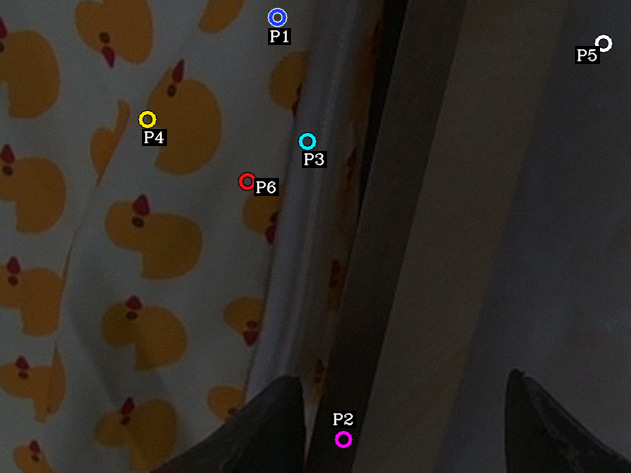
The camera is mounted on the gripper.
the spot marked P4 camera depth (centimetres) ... 13.2
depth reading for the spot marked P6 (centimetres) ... 12.8
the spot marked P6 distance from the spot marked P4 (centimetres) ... 1.9
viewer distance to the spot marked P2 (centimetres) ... 13.6
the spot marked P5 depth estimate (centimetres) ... 20.6
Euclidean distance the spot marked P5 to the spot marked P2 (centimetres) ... 13.4
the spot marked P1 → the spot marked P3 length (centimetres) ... 1.9
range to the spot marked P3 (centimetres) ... 12.5
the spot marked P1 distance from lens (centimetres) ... 12.1
